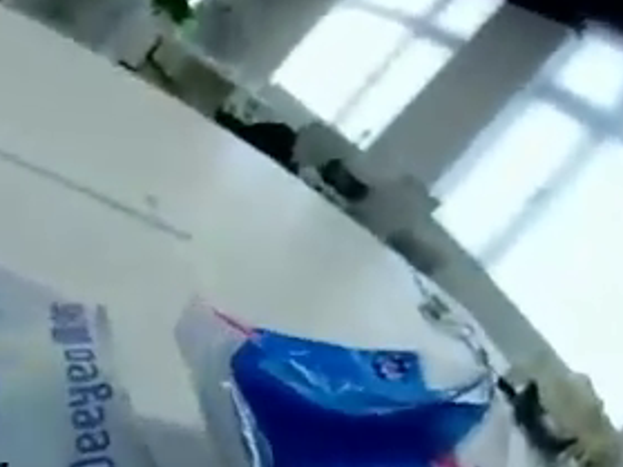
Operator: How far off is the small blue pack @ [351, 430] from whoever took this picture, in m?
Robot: The small blue pack @ [351, 430] is at a depth of 0.148 m.
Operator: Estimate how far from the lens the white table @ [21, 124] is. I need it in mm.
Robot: The distance from the camera to the white table @ [21, 124] is 326 mm.
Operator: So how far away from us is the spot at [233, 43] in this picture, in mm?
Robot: The spot at [233, 43] sits 5041 mm from the camera.
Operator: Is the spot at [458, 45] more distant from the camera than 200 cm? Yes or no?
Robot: yes
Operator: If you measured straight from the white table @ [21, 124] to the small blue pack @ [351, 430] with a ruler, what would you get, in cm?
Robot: The white table @ [21, 124] and the small blue pack @ [351, 430] sit about 34.1 cm from each other.
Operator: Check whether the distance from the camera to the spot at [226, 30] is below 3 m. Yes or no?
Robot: no
